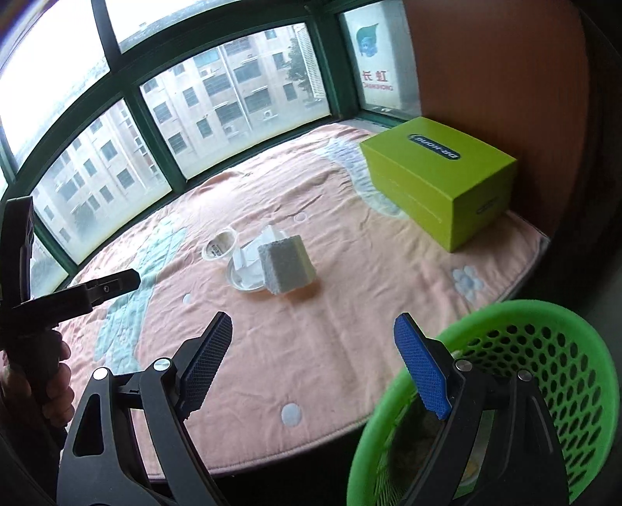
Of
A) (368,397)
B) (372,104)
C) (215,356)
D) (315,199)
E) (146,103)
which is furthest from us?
(372,104)

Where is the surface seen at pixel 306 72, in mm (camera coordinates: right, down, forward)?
(-21, -603, 643)

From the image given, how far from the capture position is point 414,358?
87 millimetres

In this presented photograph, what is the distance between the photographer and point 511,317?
156mm

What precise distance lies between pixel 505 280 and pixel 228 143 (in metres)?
0.795

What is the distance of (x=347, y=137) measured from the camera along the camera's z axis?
0.604 m

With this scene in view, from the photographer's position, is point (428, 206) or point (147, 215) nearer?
point (428, 206)

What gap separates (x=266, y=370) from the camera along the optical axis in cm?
23.3

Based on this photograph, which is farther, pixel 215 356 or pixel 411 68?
pixel 411 68

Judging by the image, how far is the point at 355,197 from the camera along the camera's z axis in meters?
0.399

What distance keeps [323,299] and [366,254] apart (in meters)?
0.083

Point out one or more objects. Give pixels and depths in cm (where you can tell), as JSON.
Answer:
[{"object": "green mesh basket", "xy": [516, 311]}, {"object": "tissue box", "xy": [438, 183], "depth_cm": 23.1}]

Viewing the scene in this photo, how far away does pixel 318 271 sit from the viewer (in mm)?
312

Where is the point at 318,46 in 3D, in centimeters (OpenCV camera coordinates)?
(2.0, -66.8, 56.7)

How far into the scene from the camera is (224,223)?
0.464 m

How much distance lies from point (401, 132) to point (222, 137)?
579 millimetres

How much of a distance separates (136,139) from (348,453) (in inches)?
34.30

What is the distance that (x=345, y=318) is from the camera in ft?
0.830
